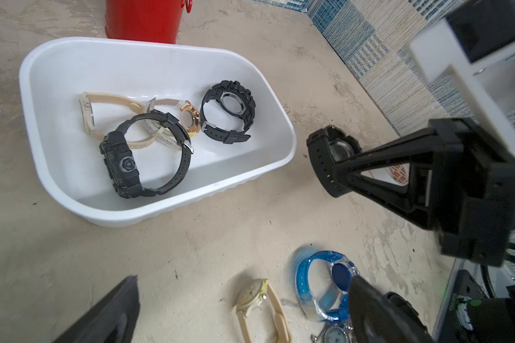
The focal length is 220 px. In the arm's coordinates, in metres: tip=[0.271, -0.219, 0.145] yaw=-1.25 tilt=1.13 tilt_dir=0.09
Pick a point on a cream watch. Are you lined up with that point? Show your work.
Cream watch: pixel (88, 114)
Spot straight below the gripper: (180, 304)
Gap right in the image ≈ -0.115 m
Gap up in the image ≈ 0.139 m
Image right, in the arm's axes = (cos(yaw), sin(yaw)) = (cos(-1.25), sin(-1.25)) = (0.315, -0.949)
Image up, in the arm's axes = (-sin(yaw), cos(yaw)) = (0.949, 0.315)
Move = gap right × image right + gap up × image up = -0.115 × (0.315, -0.949) + 0.139 × (0.949, 0.315) = (0.096, 0.153) m
New position = tip + move = (0.271, -0.219) + (0.096, 0.153) = (0.367, -0.066) m
Length of the move = √(0.096² + 0.153²) = 0.181 m
Lined up (within 0.02 m)? 0.181 ≥ 0.02, so no
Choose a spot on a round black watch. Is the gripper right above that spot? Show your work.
Round black watch: pixel (229, 107)
Spot straight below the gripper: (180, 304)
Gap right in the image ≈ 0.031 m
Gap up in the image ≈ 0.231 m
Image right, in the arm's axes = (cos(yaw), sin(yaw)) = (cos(-1.25), sin(-1.25)) = (0.315, -0.949)
Image up, in the arm's axes = (-sin(yaw), cos(yaw)) = (0.949, 0.315)
Move = gap right × image right + gap up × image up = 0.031 × (0.315, -0.949) + 0.231 × (0.949, 0.315) = (0.229, 0.043) m
New position = tip + move = (0.271, -0.219) + (0.229, 0.043) = (0.500, -0.176) m
Length of the move = √(0.229² + 0.043²) = 0.233 m
Lined up (within 0.02 m)? 0.233 ≥ 0.02, so no
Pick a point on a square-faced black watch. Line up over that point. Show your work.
Square-faced black watch: pixel (122, 164)
Spot straight below the gripper: (180, 304)
Gap right in the image ≈ -0.070 m
Gap up in the image ≈ 0.084 m
Image right, in the arm's axes = (cos(yaw), sin(yaw)) = (cos(-1.25), sin(-1.25)) = (0.315, -0.949)
Image up, in the arm's axes = (-sin(yaw), cos(yaw)) = (0.949, 0.315)
Move = gap right × image right + gap up × image up = -0.070 × (0.315, -0.949) + 0.084 × (0.949, 0.315) = (0.058, 0.093) m
New position = tip + move = (0.271, -0.219) + (0.058, 0.093) = (0.329, -0.126) m
Length of the move = √(0.058² + 0.093²) = 0.110 m
Already lined up (within 0.02 m)? 0.110 ≥ 0.02, so no
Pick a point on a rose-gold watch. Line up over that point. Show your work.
Rose-gold watch: pixel (187, 117)
Spot straight below the gripper: (180, 304)
Gap right in the image ≈ -0.024 m, after correcting for the viewing angle (in raw pixels, the point is right of the landing spot)
Gap up in the image ≈ 0.190 m
Image right, in the arm's axes = (cos(yaw), sin(yaw)) = (cos(-1.25), sin(-1.25)) = (0.315, -0.949)
Image up, in the arm's axes = (-sin(yaw), cos(yaw)) = (0.949, 0.315)
Move = gap right × image right + gap up × image up = -0.024 × (0.315, -0.949) + 0.190 × (0.949, 0.315) = (0.173, 0.083) m
New position = tip + move = (0.271, -0.219) + (0.173, 0.083) = (0.444, -0.136) m
Length of the move = √(0.173² + 0.083²) = 0.192 m
Already lined up (within 0.02 m)? 0.192 ≥ 0.02, so no
